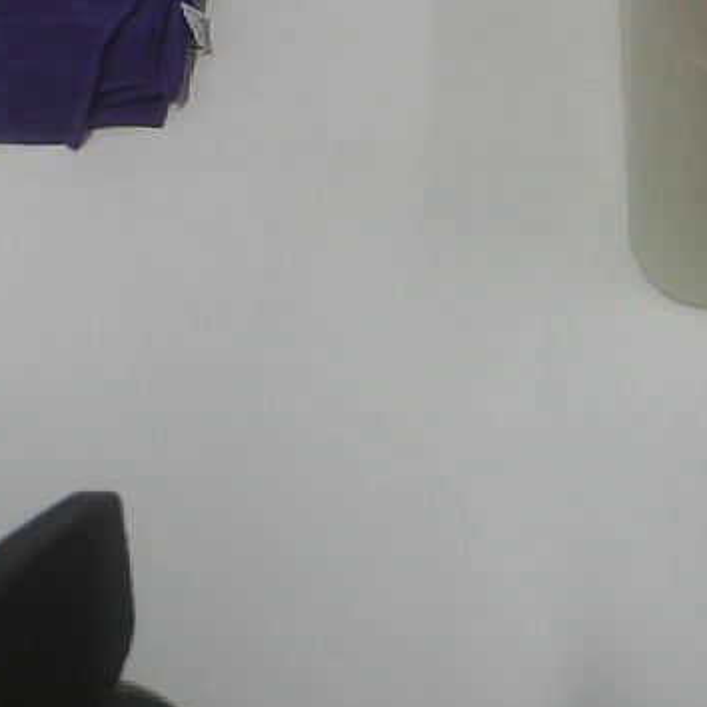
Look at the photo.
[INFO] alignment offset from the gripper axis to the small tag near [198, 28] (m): left by 0.130 / up by 0.021
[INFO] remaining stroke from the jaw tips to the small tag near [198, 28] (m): 0.395
